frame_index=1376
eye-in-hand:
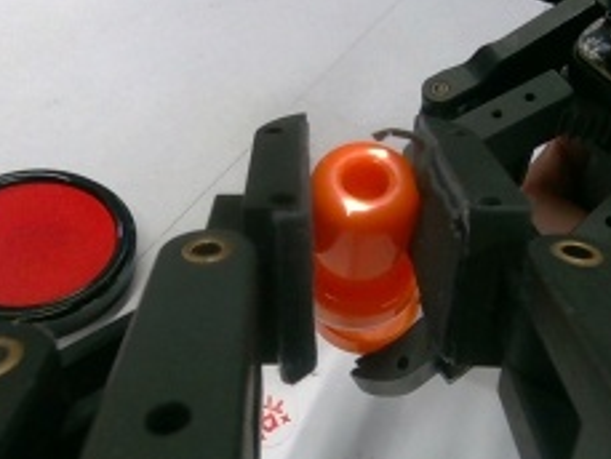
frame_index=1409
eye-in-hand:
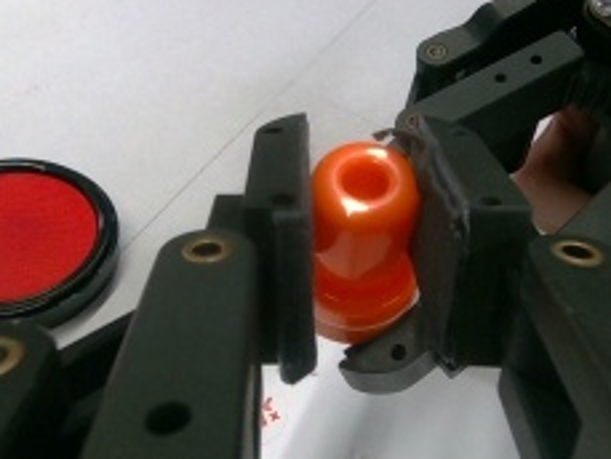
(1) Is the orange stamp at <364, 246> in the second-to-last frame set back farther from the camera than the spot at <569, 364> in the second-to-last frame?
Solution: Yes
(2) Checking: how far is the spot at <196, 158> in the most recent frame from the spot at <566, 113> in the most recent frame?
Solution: 14.6cm
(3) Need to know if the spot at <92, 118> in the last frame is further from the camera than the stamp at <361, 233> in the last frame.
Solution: Yes
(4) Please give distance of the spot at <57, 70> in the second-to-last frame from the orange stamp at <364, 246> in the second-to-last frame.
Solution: 24.0cm
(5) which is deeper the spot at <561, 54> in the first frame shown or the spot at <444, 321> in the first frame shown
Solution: The spot at <561, 54> in the first frame shown
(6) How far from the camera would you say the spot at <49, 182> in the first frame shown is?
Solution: 21.9cm
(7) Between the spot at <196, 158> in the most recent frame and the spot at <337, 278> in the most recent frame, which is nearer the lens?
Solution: The spot at <337, 278> in the most recent frame
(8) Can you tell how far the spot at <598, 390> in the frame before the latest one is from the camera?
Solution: 5.5cm
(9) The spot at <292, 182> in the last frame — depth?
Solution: 8.3cm
